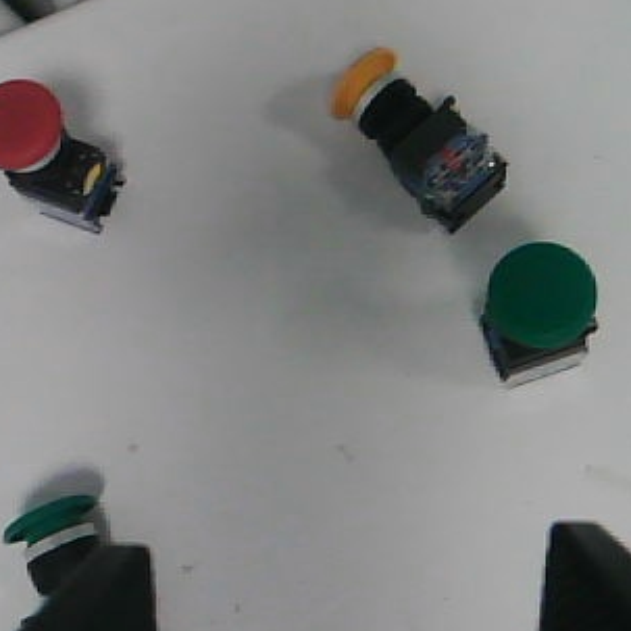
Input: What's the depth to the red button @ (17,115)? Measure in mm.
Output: Roughly 408 millimetres.
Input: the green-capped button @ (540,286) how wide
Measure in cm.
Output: Roughly 3.8 centimetres.
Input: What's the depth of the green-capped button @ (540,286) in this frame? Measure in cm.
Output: Roughly 36.2 centimetres.
